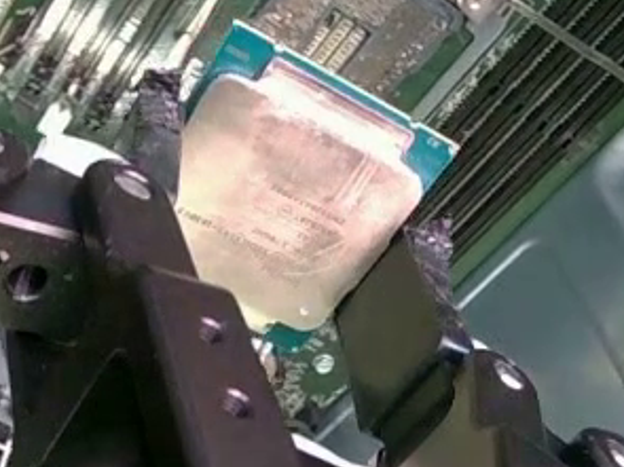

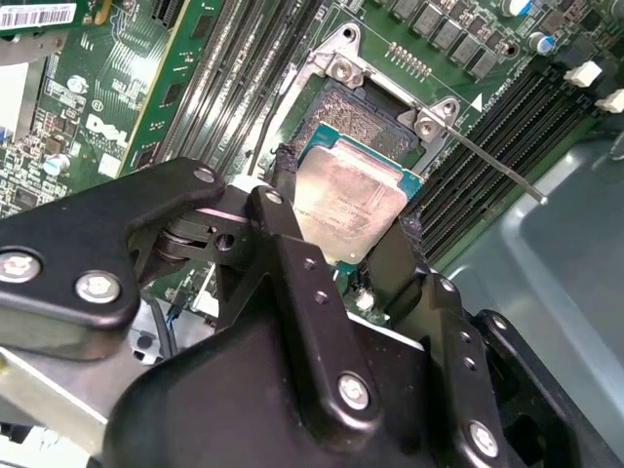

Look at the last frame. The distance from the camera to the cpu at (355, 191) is 142 mm.
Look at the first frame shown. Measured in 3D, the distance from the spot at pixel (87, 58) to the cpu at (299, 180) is 128 mm.
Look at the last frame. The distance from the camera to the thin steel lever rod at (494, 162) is 181 mm.
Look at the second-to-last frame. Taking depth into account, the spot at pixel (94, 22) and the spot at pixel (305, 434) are 177 mm apart.
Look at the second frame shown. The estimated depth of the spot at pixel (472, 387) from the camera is 78 mm.
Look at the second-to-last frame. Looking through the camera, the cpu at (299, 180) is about 143 mm away.
